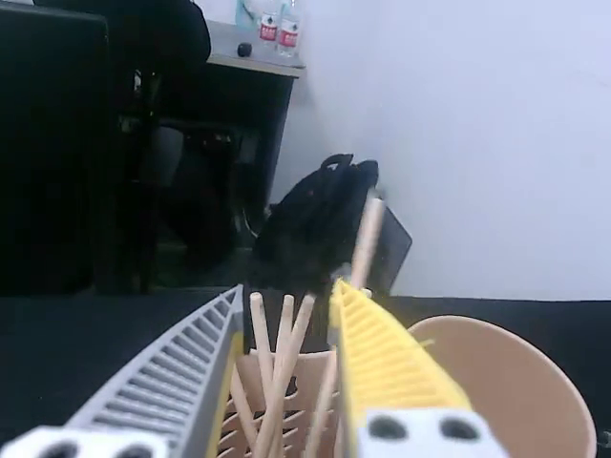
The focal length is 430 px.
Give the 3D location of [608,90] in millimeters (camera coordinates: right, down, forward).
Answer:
(451, -205, 639)

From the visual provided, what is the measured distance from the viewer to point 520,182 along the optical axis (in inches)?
30.56

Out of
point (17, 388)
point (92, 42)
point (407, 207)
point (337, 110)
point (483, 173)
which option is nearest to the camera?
point (17, 388)

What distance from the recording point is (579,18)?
0.676 m

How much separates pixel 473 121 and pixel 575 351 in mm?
525

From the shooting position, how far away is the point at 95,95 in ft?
2.071

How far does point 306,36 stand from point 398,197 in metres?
0.748

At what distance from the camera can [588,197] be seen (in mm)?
669

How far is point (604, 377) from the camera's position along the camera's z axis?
45.8 centimetres

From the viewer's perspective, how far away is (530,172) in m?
0.758

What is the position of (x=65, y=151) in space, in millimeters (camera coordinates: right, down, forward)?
(-364, -117, 658)

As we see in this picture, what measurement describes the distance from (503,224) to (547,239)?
90 millimetres

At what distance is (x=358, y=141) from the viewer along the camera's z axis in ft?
4.080

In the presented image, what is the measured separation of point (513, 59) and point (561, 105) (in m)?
0.140

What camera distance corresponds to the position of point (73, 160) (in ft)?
2.207

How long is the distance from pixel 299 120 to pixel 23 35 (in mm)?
1050

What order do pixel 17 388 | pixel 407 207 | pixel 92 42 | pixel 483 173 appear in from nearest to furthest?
pixel 17 388, pixel 92 42, pixel 483 173, pixel 407 207

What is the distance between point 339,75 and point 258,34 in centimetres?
46.2

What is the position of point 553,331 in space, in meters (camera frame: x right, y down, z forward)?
(0.290, 0.121, 0.507)

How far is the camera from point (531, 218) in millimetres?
760

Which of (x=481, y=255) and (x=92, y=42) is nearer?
(x=92, y=42)

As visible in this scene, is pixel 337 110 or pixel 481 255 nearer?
pixel 481 255

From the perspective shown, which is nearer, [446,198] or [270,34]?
[446,198]
